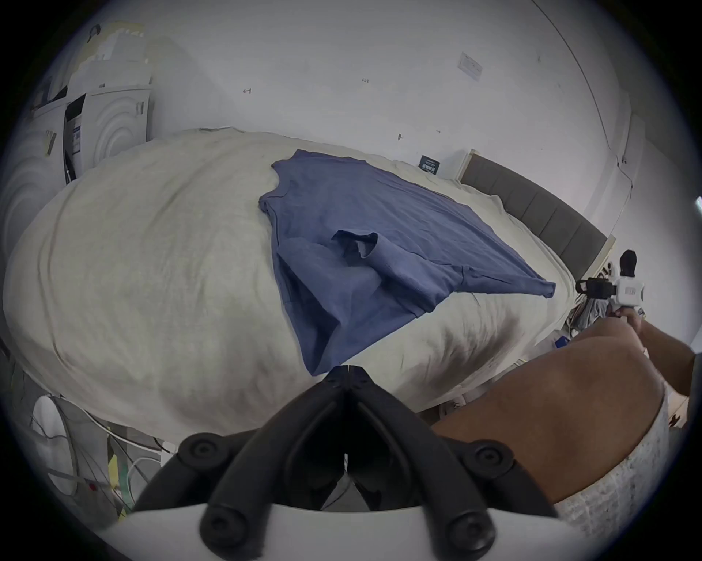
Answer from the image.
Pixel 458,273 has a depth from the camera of 23.8 cm.
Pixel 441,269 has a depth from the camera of 22.4 cm.
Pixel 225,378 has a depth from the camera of 12.9 cm.
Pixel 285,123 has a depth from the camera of 92.1 cm.
